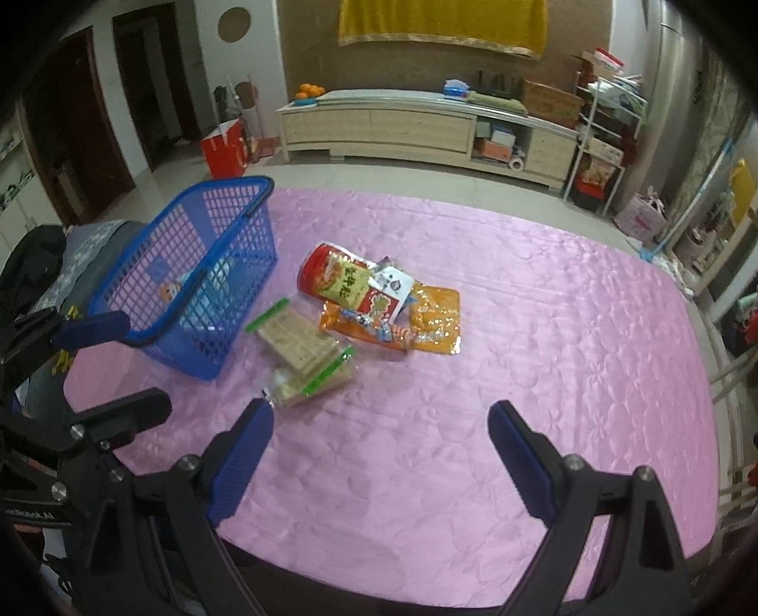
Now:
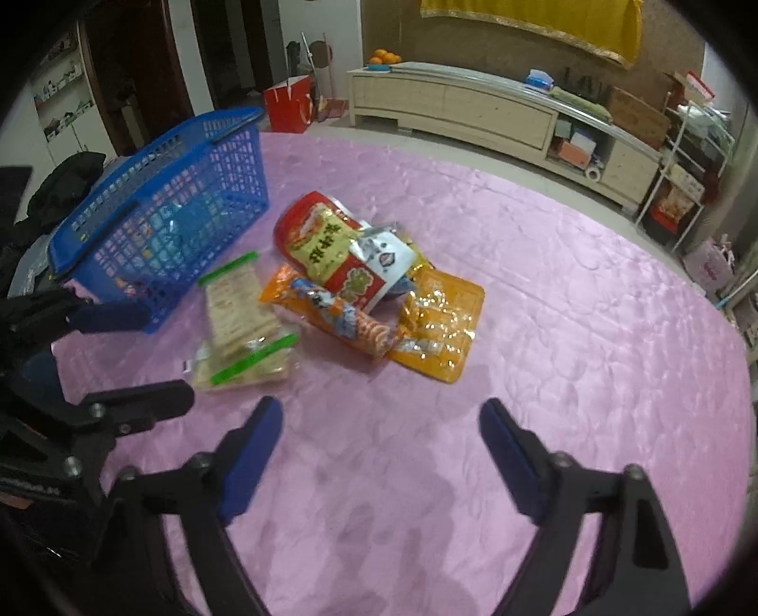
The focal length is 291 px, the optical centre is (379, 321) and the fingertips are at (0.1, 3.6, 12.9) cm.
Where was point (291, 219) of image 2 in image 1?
[312, 268]
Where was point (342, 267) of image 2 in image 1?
[366, 296]
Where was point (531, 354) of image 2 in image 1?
[499, 324]
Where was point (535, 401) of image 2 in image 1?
[510, 352]
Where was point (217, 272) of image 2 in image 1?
[260, 318]
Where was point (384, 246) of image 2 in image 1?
[391, 277]
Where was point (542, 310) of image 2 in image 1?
[499, 296]
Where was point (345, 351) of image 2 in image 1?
[384, 351]
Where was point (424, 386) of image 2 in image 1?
[440, 360]
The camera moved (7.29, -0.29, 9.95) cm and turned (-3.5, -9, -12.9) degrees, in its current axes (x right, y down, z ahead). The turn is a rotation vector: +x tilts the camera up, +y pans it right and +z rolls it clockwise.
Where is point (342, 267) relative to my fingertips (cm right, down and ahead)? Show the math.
Same point in image 1: (366, 296)
Lens distortion: small
Without the rotation = (366, 296) rotated by (3.5, 9, 12.9) degrees = (420, 281)
Shift in x = 420 - 342 = 78 px
Pixels from centre = 420 - 379 = 41 px
Depth = (focal length * move right - pixels from centre * move ahead) / shift = (291 * 7.29 - 41 * 9.95) / 78 = (2121.39 - 407.95) / 78 = 1713.44 / 78 = 22.0 cm
Right of the camera = (x - centre x) * depth / focal length = (342 - 379) * 22.0 / 291 = -2.8 cm
Down from the camera = (y - centre y) * depth / focal length = (267 - 321) * 22.0 / 291 = -4.1 cm
From the fingertips = (right, down, depth) - fingertips = (-2.8, -4.1, 22.0) - (0.1, 3.6, 12.9) = (-2.9, -7.7, 9.1) cm
Would the fingertips close on that exact spot? no
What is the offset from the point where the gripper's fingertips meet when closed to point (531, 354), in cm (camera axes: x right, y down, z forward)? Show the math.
Same point in image 1: (499, 324)
Lens distortion: too large to triangulate
Estimated depth: about 20.4 cm
Right of the camera: about 11.8 cm
Down from the camera: about 2.5 cm
From the fingertips = (right, down, depth) - fingertips = (11.8, 2.5, 20.4) - (0.1, 3.6, 12.9) = (11.7, -1.1, 7.5) cm
Would the fingertips close on that exact spot? no
